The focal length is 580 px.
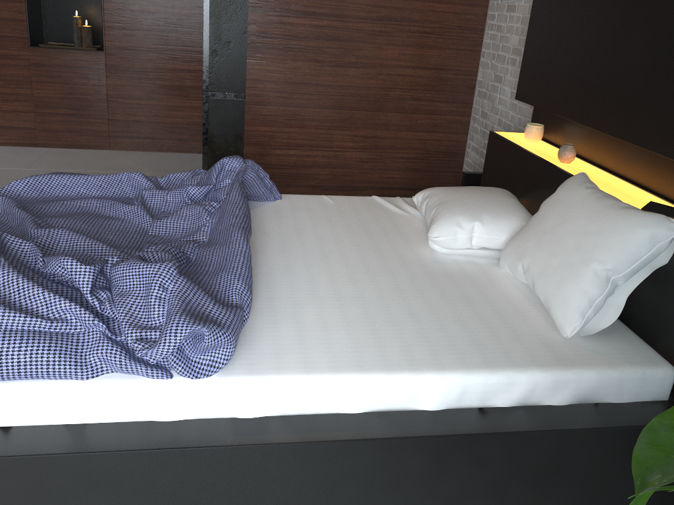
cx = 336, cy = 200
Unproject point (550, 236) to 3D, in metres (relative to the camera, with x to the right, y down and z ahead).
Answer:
(0.70, 0.12, 1.89)

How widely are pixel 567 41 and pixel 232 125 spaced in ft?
6.99

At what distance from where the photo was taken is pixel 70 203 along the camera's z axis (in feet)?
7.14

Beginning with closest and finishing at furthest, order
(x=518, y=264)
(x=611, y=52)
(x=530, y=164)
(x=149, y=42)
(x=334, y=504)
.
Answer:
1. (x=334, y=504)
2. (x=518, y=264)
3. (x=611, y=52)
4. (x=530, y=164)
5. (x=149, y=42)

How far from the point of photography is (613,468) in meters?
1.58

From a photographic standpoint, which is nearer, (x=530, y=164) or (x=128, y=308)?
(x=128, y=308)

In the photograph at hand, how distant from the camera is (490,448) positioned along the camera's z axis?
1.48m

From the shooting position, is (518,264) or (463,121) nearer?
(518,264)

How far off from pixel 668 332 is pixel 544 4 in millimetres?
1619

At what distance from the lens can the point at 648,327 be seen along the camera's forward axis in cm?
181

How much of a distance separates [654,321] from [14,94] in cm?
465

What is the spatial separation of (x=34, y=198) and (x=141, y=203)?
413 millimetres

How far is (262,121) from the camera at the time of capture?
3.72 m

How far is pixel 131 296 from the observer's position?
4.78 feet

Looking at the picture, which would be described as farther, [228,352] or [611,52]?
[611,52]

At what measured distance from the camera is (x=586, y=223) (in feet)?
5.94

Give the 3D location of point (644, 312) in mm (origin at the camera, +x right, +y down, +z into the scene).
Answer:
(969, 354, 1834)

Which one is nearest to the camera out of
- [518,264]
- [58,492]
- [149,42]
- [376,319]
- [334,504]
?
[58,492]

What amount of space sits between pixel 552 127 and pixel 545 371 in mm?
1552

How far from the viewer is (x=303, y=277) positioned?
6.47ft

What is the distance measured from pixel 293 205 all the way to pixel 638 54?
1.49 meters

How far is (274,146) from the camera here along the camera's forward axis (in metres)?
3.79

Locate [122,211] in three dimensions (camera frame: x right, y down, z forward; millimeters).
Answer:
(-796, 40, 2152)
